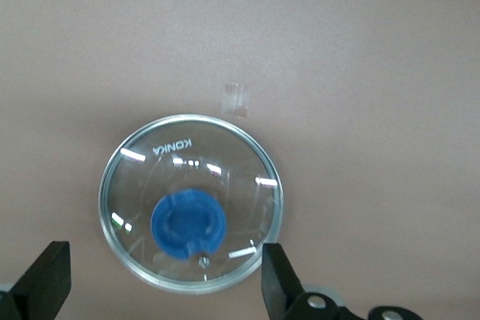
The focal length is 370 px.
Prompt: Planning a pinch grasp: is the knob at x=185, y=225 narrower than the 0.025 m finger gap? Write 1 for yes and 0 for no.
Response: 0

